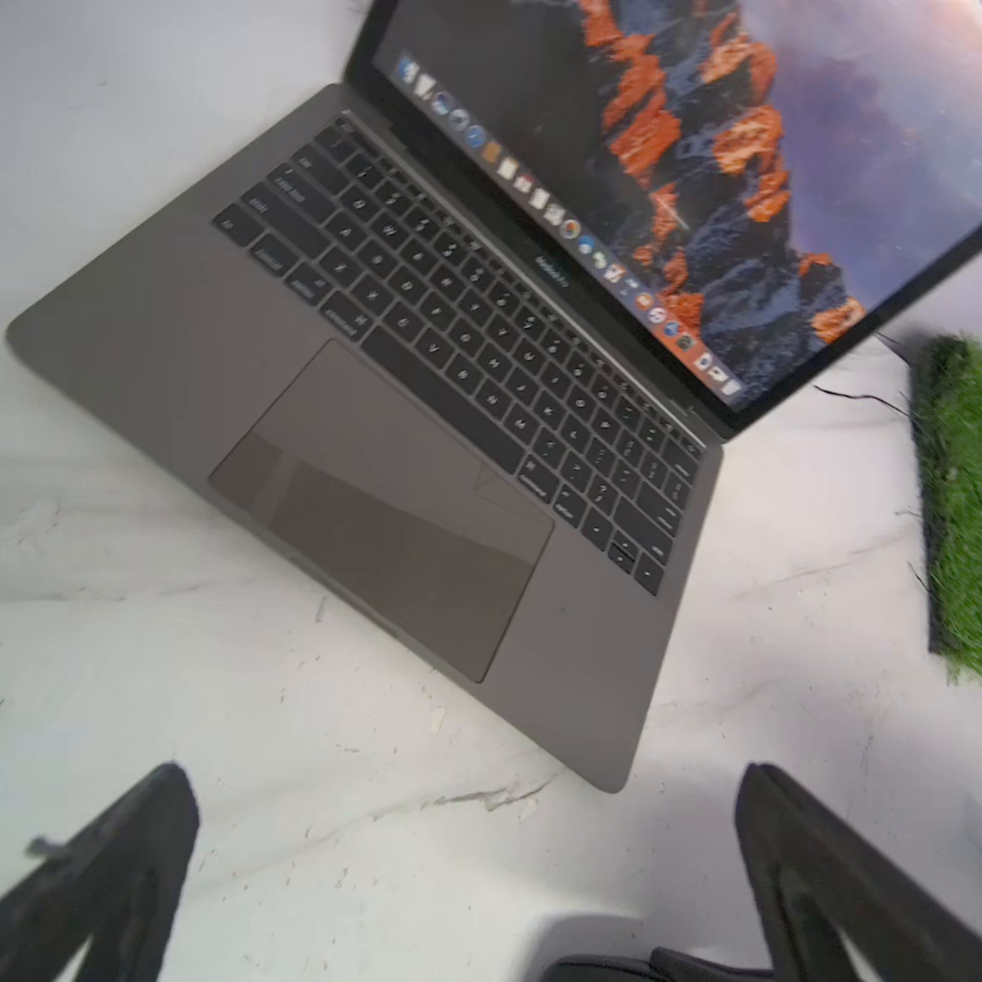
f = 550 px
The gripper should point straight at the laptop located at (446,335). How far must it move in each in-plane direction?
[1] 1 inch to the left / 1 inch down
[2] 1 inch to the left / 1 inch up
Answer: [2] 1 inch to the left / 1 inch up
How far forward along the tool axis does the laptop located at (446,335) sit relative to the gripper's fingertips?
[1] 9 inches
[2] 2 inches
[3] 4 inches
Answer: [1] 9 inches
